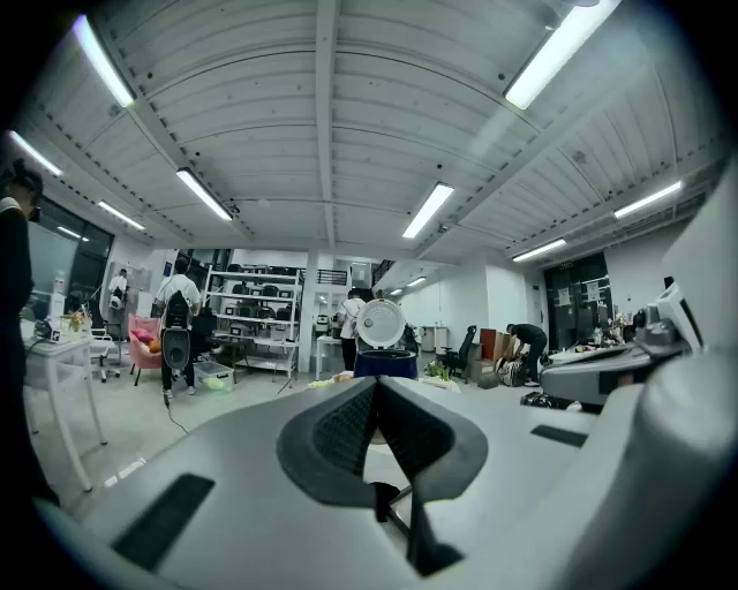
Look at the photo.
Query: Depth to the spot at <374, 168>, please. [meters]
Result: 1.82 meters
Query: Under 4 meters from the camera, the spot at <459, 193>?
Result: Yep
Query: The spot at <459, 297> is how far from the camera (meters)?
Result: 4.10 meters
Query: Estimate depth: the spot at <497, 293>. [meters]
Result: 3.30 meters
